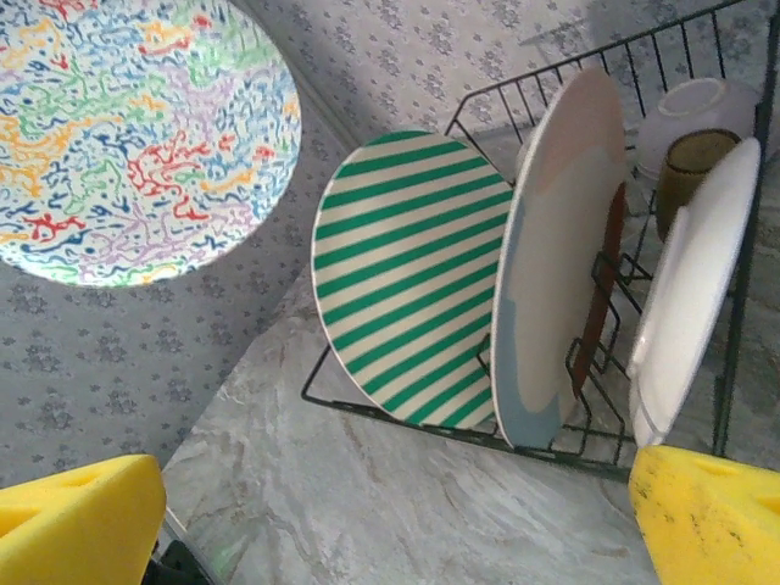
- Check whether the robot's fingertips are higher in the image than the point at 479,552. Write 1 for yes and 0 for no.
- 1.
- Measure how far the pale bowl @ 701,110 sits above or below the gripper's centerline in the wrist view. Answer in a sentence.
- I'd say 4.2cm up.
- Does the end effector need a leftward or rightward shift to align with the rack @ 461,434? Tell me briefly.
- Going by the photo, right.
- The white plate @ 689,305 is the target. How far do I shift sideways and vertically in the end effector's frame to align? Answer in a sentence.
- The gripper should go 13.7cm right and 2.6cm down.
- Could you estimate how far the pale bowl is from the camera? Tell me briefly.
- 40.1cm from the camera.
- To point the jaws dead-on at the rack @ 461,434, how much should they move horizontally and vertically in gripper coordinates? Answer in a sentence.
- You'd move 4.7cm right and 15.2cm down.
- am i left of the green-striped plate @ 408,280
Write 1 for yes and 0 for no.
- 1
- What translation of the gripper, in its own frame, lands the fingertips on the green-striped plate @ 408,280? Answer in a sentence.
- Go 1.4cm right, 8.1cm down and 27.8cm forward.
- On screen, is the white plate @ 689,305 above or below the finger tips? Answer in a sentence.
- The white plate @ 689,305 appears above the finger tips in the picture.
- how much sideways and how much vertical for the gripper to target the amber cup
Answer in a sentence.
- Jog 22.8cm right and 1.2cm up.
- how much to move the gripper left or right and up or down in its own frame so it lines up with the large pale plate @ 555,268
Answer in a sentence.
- You'd move 10.0cm right and 3.9cm down.
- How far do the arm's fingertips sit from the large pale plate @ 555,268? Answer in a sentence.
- The large pale plate @ 555,268 is 22.8cm away.
